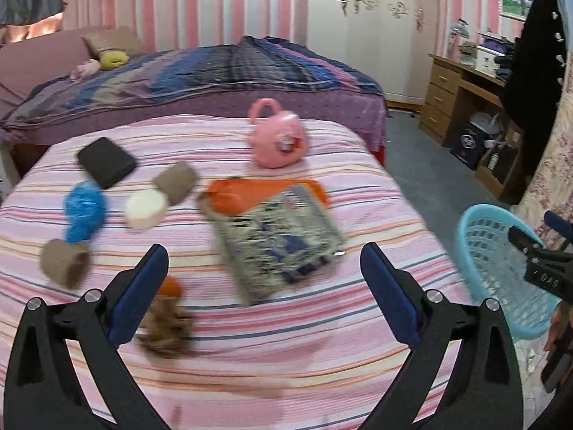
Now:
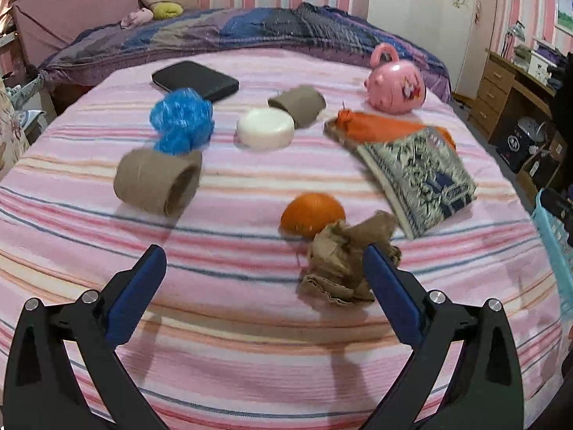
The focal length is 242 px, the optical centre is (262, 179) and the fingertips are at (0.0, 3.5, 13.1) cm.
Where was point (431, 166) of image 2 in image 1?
[280, 233]
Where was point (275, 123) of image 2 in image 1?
[149, 206]
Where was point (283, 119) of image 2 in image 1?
[157, 201]
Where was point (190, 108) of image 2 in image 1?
[86, 201]
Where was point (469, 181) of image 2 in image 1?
[333, 238]
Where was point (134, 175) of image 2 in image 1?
[48, 261]
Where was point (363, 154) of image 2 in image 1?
[214, 228]
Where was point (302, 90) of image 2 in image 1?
[176, 169]
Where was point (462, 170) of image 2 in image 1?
[325, 228]
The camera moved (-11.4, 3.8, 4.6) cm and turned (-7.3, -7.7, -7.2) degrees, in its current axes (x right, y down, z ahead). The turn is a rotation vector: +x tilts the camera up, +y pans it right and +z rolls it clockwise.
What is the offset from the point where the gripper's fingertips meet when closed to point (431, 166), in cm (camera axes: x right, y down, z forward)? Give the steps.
Same point in image 1: (280, 233)
Lens distortion: too large to triangulate
Depth by eye ≈ 18.4 cm
Right of the camera ≈ 15.7 cm
Down from the camera ≈ -1.2 cm
Offset = (right, down, depth) - fingertips = (15.7, -1.2, 18.4) - (0.0, 3.5, 13.1) = (15.7, -4.7, 5.3) cm
Would the fingertips close on that exact spot? no
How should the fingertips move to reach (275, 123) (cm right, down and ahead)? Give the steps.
Same point in image 1: (149, 206)
Lens distortion: too large to triangulate
Depth by eye ≈ 23.9 cm
Right of the camera ≈ 1.3 cm
Down from the camera ≈ -5.7 cm
Offset = (right, down, depth) - fingertips = (1.3, -5.7, 23.9) - (0.0, 3.5, 13.1) = (1.3, -9.2, 10.8) cm
Would the fingertips close on that exact spot? no
